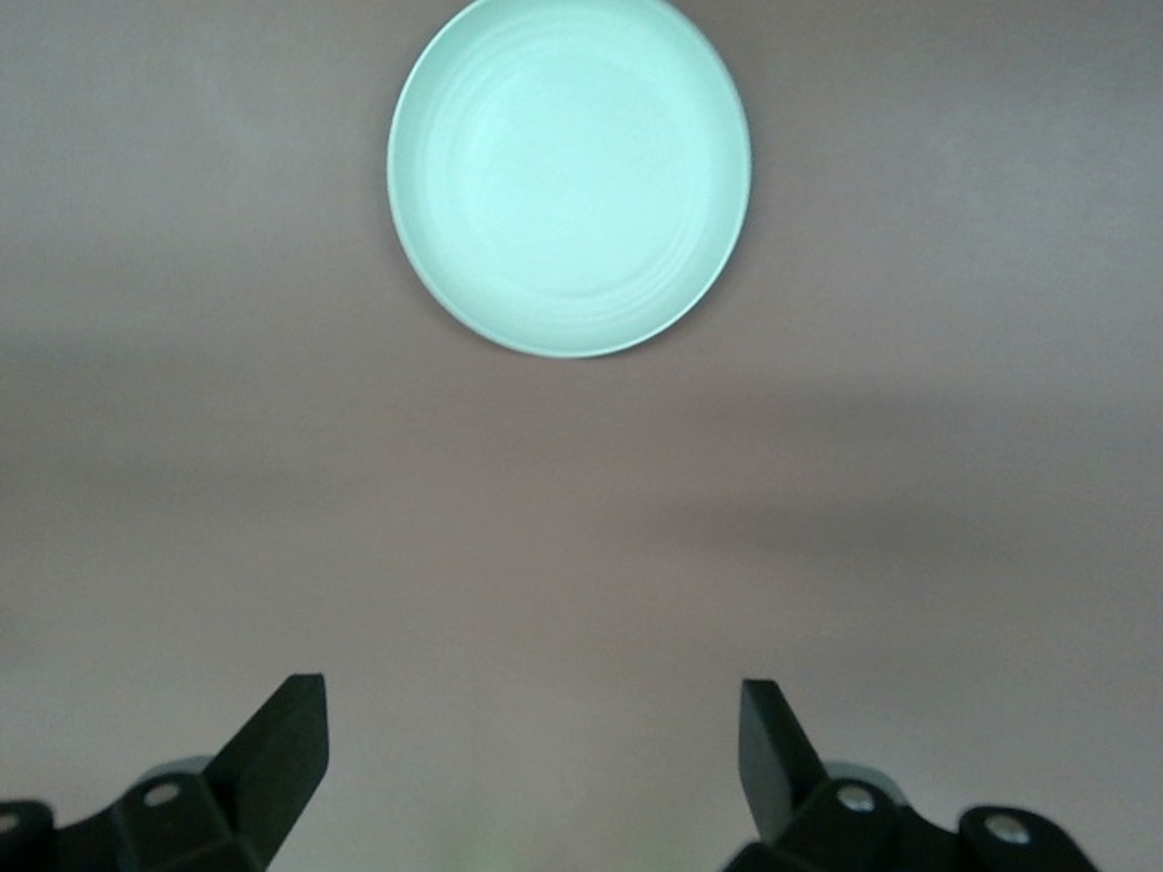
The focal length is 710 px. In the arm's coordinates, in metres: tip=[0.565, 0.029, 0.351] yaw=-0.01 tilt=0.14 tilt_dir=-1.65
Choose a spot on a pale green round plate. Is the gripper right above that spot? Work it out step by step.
Pale green round plate: at (571, 146)
Where the gripper would land: (570, 398)
Offset right in the image ~ 0.003 m
Offset up in the image ~ 0.167 m
Image right, in the arm's axes = (cos(yaw), sin(yaw)) = (cos(-0.01), sin(-0.01)) = (1.000, -0.010)
Image up, in the arm's axes = (-sin(yaw), cos(yaw)) = (0.010, 1.000)
Move = offset right * image right + offset up * image up = 0.003 * (1.000, -0.010) + 0.167 * (0.010, 1.000) = (0.005, 0.167) m
Goal = tip + move = (0.565, 0.029) + (0.005, 0.167) = (0.570, 0.196) m
Distance to move = sqrt(0.005**2 + 0.167**2) = 0.167 m
Lined up (within 0.02 m)? 0.167 >= 0.02, so no
